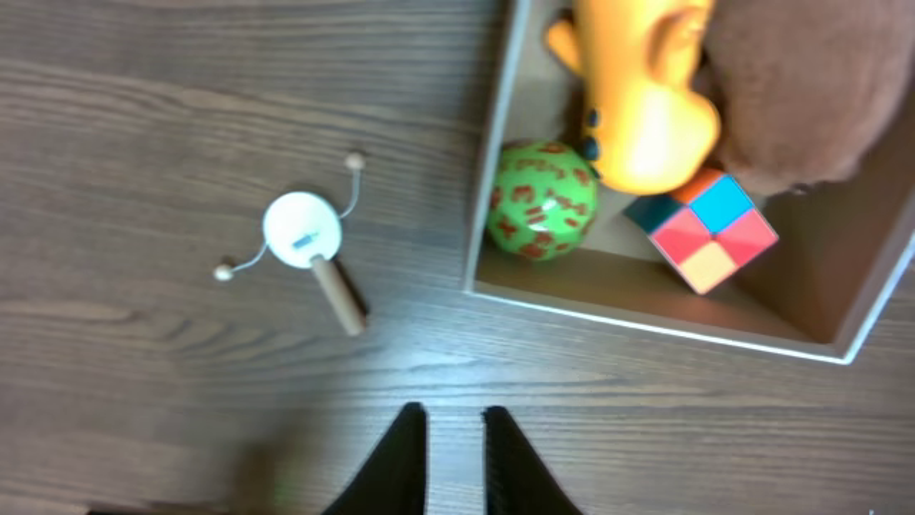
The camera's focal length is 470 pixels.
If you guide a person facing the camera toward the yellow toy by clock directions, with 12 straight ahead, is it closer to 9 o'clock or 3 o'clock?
9 o'clock
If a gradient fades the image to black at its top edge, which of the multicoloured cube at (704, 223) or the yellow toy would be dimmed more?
The yellow toy
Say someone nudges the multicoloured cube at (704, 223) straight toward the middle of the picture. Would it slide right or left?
Left
